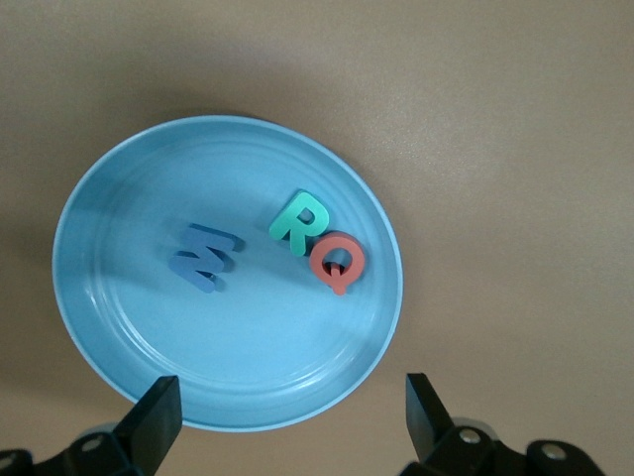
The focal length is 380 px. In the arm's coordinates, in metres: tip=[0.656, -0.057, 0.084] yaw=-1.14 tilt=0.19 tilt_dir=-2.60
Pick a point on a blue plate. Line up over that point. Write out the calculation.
Blue plate: pixel (264, 351)
Spot straight below the gripper: (297, 294)
Error right in the image ≈ -0.023 m
Error up in the image ≈ -0.040 m
Image right, in the arm's axes = (cos(yaw), sin(yaw)) = (cos(-1.14), sin(-1.14)) = (0.418, -0.909)
Image up, in the arm's axes = (-sin(yaw), cos(yaw)) = (0.909, 0.418)
Move = error right · image right + error up · image up = -0.023 · (0.418, -0.909) + (-0.040) · (0.909, 0.418) = (-0.046, 0.004) m
New position = tip + move = (0.656, -0.057) + (-0.046, 0.004) = (0.610, -0.053) m
Length of the move = √((-0.046)² + 0.004²) = 0.046 m
Lined up to begin with (within 0.02 m)? 0.046 ≥ 0.02, so no
